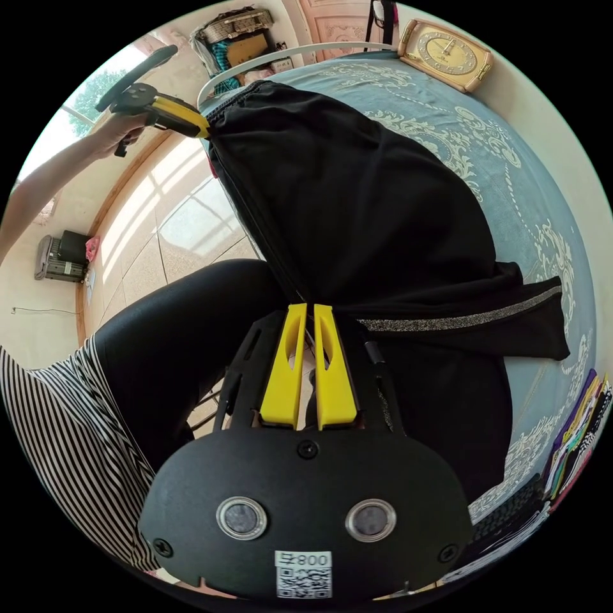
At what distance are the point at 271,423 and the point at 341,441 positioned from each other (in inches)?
1.07

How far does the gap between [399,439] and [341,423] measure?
22mm

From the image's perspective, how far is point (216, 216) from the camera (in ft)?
3.02

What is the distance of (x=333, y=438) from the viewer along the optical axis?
0.05 meters

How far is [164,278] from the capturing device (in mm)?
981

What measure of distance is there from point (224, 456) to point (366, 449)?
44mm

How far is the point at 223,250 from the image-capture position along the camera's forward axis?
0.88 metres

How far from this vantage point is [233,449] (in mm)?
43

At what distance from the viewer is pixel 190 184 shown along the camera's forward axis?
3.361 feet

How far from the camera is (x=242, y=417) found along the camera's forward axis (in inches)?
2.29

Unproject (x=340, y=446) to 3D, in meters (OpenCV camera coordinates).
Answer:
(0.011, 0.040, 0.045)

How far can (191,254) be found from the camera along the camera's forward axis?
93.7 cm

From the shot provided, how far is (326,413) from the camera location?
0.200ft

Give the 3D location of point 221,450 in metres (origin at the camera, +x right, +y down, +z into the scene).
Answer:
(-0.026, 0.042, 0.043)

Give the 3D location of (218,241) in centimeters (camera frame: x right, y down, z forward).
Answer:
(-48.6, -40.7, 89.6)
